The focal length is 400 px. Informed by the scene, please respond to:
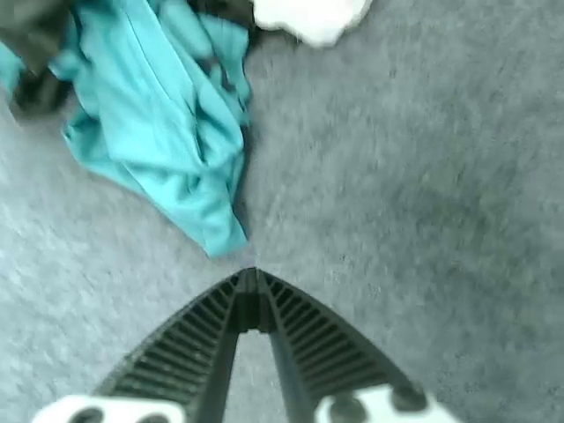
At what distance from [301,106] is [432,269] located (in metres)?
0.147

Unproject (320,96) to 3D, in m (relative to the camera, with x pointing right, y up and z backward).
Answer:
(0.029, 0.083, -0.286)

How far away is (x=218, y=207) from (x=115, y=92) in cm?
9.8

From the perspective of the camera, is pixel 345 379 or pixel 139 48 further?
pixel 139 48

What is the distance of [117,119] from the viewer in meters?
0.261

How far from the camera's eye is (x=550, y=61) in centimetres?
28.0

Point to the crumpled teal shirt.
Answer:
(159, 123)

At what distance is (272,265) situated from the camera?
0.283 meters

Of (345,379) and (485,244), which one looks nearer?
(345,379)

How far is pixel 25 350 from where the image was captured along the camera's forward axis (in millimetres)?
289

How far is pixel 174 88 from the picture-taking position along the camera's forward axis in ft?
0.780

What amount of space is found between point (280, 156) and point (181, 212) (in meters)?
0.082

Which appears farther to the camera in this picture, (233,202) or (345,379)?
(233,202)

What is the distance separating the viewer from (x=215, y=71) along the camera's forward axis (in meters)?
0.261

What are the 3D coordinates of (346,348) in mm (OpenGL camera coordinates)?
(15, -32, -93)

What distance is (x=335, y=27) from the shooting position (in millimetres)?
257

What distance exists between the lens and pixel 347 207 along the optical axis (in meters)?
0.282

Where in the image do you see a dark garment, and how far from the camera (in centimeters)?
[31, 40], 23.2 centimeters

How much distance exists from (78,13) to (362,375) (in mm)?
267
